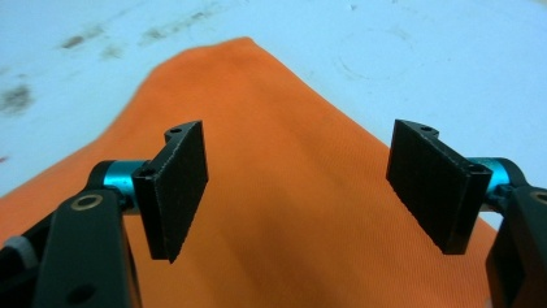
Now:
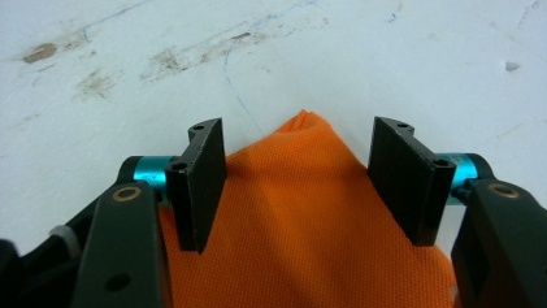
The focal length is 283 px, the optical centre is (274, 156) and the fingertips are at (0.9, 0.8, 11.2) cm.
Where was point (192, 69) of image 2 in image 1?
[169, 36]
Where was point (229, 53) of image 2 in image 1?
[191, 25]
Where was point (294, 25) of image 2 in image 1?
[228, 5]
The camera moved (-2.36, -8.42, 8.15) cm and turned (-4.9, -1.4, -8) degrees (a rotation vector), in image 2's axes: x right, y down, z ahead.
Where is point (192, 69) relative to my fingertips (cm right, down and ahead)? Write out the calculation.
Match in image 1: (169, 36)
Lens distortion: small
With the camera's turn undone = (169, 36) rotated by (4.9, 1.4, 8) degrees = (192, -6)
Parallax in y = -6 - 69 = -75 px
Pixels from centre = -6 - 156 = -162 px
Depth = (focal length * move down - pixels from centre * move ahead) / parallax = (283 * (-8.42) - (-162) * 8.15) / (-75) = (-2382.86 - (-1320.3)) / (-75) = -1062.56 / (-75) = 14.2 cm
Right of the camera = (x - centre x) * depth / focal length = (192 - 274) * 14.2 / 283 = -4.1 cm
Down from the camera = (y - centre y) * depth / focal length = (69 - 156) * 14.2 / 283 = -4.4 cm
Offset = (right, down, depth) - fingertips = (-4.1, -4.4, 14.2) - (0.9, 0.8, 11.2) = (-5.0, -5.2, 3.0) cm
Is that point where the fingertips would close? no
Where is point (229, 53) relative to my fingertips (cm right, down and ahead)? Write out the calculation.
Match in image 1: (191, 25)
Lens distortion: small
With the camera's turn undone = (191, 25) rotated by (4.9, 1.4, 8) degrees = (216, -15)
Parallax in y = -15 - 53 = -68 px
Pixels from centre = -15 - 156 = -171 px
Depth = (focal length * move down - pixels from centre * move ahead) / parallax = (283 * (-8.42) - (-171) * 8.15) / (-68) = (-2382.86 - (-1393.65)) / (-68) = -989.21 / (-68) = 14.5 cm
Right of the camera = (x - centre x) * depth / focal length = (229 - 274) * 14.5 / 283 = -2.3 cm
Down from the camera = (y - centre y) * depth / focal length = (53 - 156) * 14.5 / 283 = -5.3 cm
Offset = (right, down, depth) - fingertips = (-2.3, -5.3, 14.5) - (0.9, 0.8, 11.2) = (-3.2, -6.1, 3.3) cm
Is that point where the fingertips would close? no
